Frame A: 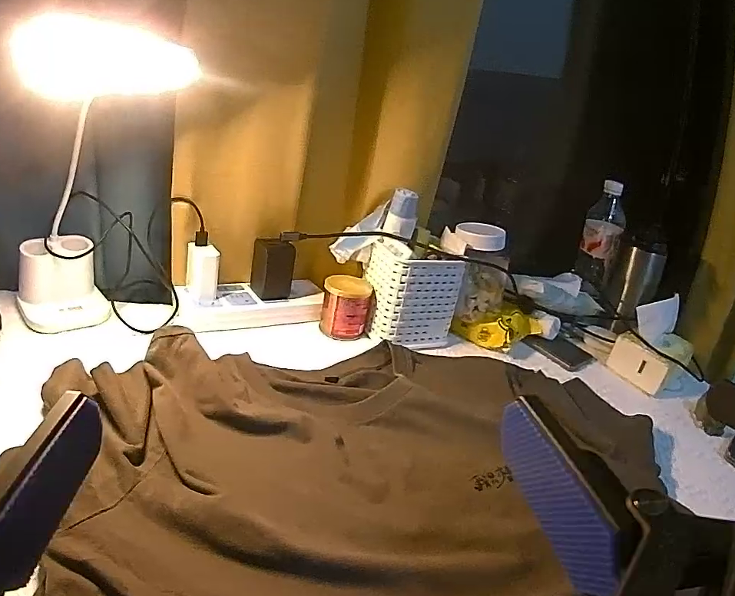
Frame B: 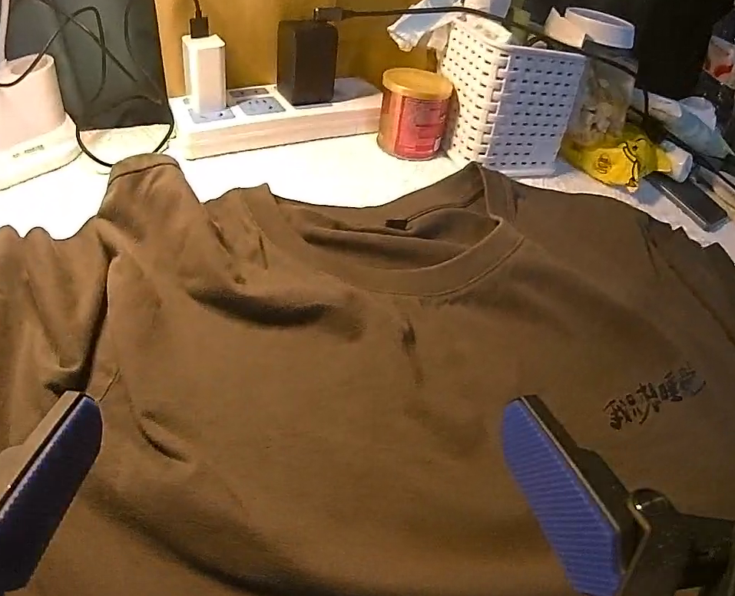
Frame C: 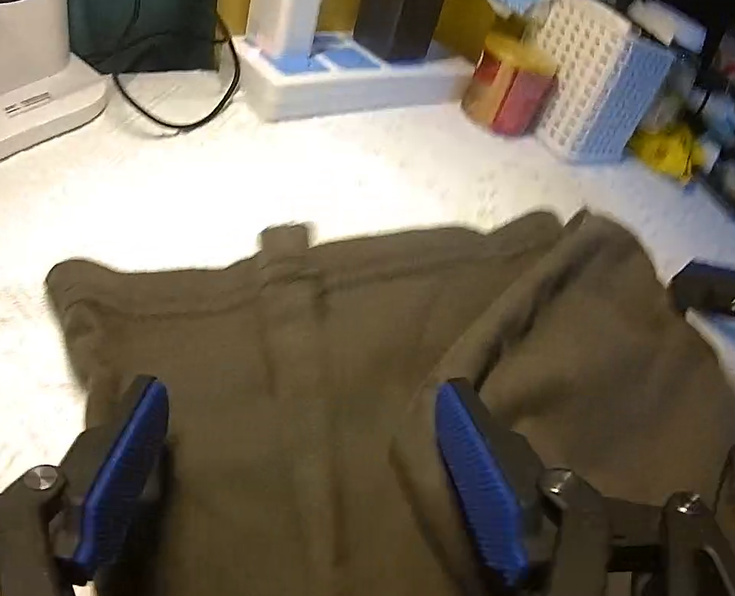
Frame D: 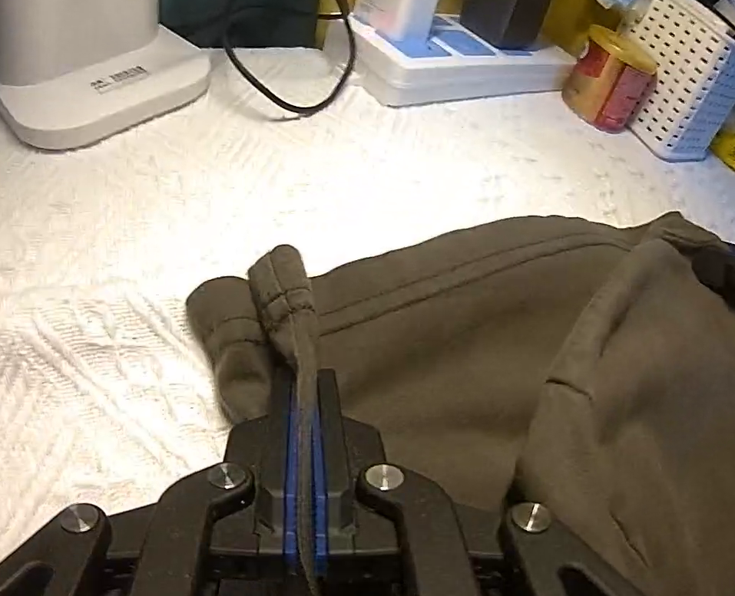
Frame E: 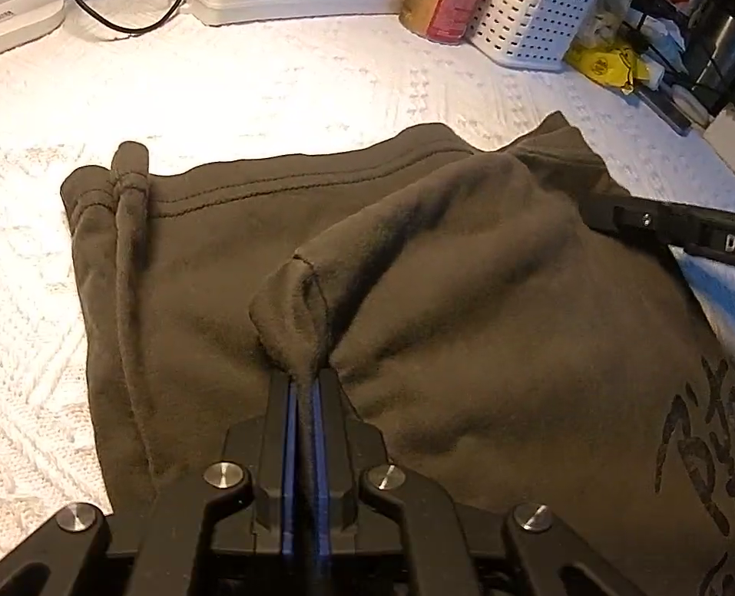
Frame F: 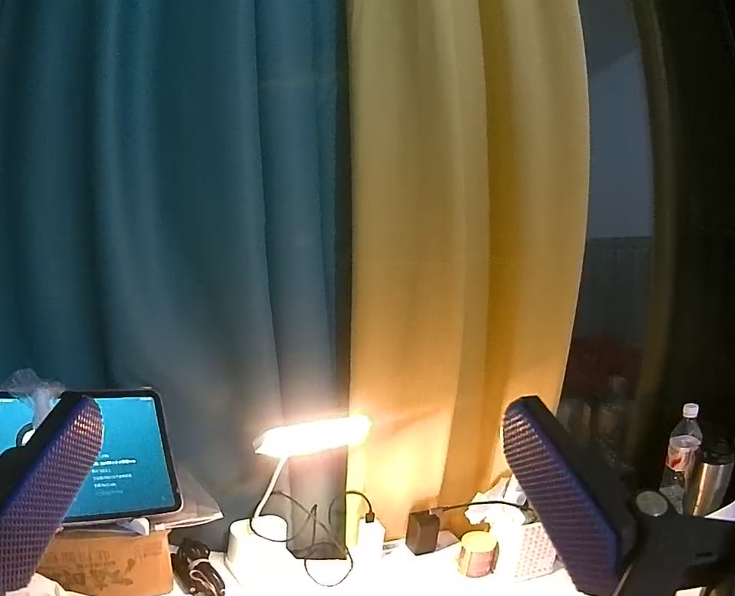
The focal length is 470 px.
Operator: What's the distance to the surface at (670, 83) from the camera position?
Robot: 97 centimetres
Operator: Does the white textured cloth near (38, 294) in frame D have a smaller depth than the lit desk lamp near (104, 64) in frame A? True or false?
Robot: True
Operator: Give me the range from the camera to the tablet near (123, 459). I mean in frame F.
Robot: 50 centimetres
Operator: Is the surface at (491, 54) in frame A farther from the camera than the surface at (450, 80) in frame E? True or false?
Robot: True
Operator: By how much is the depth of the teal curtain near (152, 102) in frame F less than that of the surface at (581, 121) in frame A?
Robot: 51 centimetres
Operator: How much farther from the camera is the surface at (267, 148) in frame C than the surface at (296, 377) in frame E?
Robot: 11 centimetres
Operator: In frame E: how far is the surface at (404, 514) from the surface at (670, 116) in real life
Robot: 52 centimetres
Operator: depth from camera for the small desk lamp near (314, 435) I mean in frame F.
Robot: 50 centimetres
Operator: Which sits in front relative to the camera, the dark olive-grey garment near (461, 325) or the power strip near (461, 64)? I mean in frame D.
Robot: The dark olive-grey garment
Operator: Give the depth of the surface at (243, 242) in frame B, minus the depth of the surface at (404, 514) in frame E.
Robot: 19 centimetres
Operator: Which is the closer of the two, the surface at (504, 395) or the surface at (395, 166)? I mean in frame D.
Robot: The surface at (504, 395)
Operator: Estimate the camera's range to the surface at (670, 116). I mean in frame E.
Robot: 40 centimetres
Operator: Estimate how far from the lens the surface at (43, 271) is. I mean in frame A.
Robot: 41 centimetres
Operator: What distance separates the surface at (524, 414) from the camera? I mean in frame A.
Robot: 10 centimetres
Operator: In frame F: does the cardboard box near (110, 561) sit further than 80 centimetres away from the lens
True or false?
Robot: False
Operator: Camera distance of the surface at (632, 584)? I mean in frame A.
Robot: 5 centimetres
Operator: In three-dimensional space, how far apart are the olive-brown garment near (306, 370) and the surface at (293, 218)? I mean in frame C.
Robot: 8 centimetres
